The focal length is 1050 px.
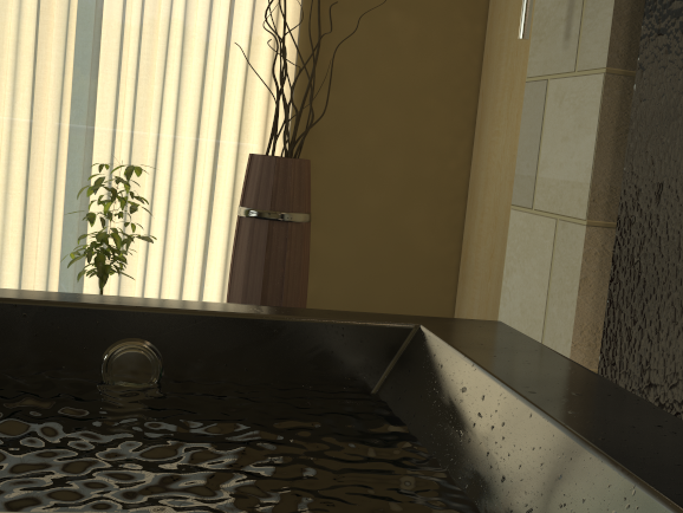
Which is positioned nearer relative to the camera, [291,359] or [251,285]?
[291,359]

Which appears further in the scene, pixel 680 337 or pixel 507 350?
pixel 680 337

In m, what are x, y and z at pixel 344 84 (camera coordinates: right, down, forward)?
(0.01, -0.63, 3.85)

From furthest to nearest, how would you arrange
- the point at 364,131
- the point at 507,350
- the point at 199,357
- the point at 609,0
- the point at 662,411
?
the point at 364,131
the point at 609,0
the point at 199,357
the point at 507,350
the point at 662,411

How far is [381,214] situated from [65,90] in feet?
3.88

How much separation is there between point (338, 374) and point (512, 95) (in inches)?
83.6

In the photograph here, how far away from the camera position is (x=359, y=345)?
1679mm

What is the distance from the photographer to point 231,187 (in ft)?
12.4

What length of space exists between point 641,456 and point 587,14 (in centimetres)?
139

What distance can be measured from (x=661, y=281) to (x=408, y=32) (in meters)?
2.26

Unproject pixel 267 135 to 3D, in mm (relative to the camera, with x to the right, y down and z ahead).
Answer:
(-260, -431, 3785)

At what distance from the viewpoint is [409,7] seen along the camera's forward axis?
3.86m

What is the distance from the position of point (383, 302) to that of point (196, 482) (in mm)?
2827

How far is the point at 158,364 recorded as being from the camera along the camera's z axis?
1613 mm

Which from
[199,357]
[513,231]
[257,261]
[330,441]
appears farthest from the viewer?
[257,261]

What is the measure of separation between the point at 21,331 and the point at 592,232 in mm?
1124

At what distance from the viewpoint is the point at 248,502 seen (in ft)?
3.69

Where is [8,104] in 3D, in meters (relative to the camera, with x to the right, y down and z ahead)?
(-1.10, -0.51, 3.63)

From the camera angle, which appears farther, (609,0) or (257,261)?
(257,261)

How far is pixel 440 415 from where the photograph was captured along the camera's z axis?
141cm

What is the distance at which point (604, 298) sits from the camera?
2.13 metres

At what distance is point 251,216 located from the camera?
3.08m

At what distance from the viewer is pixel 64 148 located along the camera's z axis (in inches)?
144
